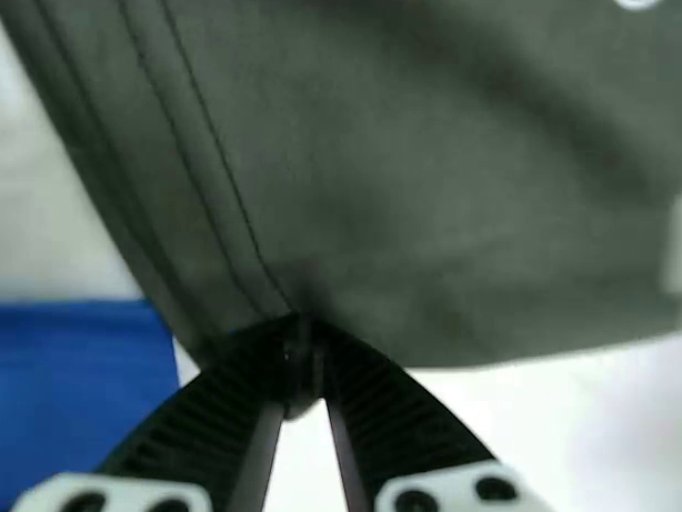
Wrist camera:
depth at the point at 18,467 (millimeters): 132
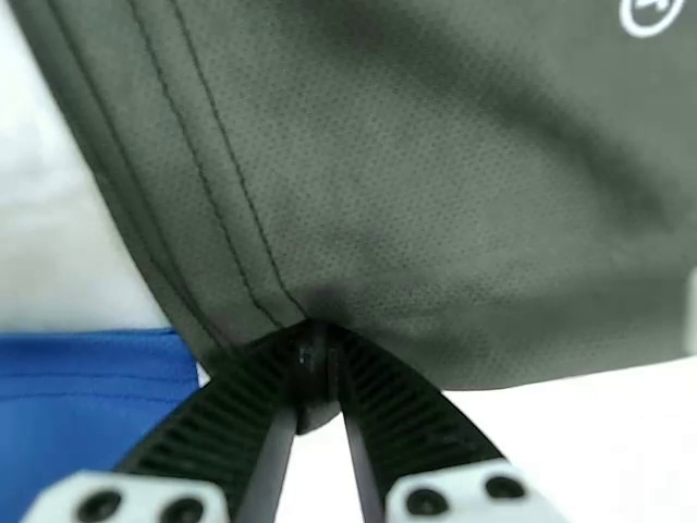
depth at the point at 431,314 (millimeters): 115
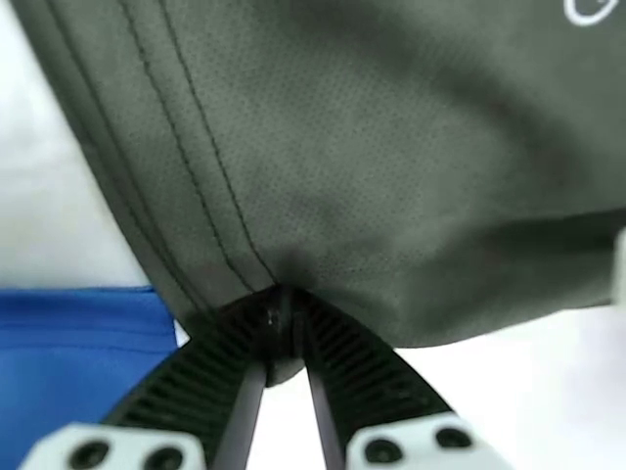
depth at the point at 434,329 (millimeters): 128
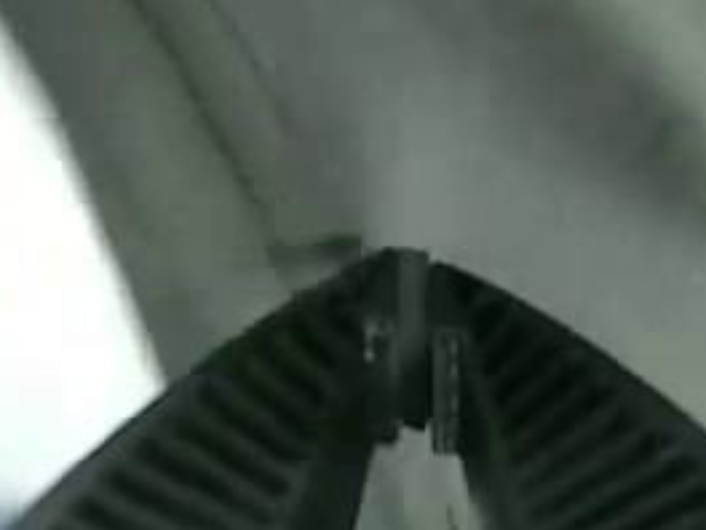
depth at the point at 538,453 (millimeters): 98
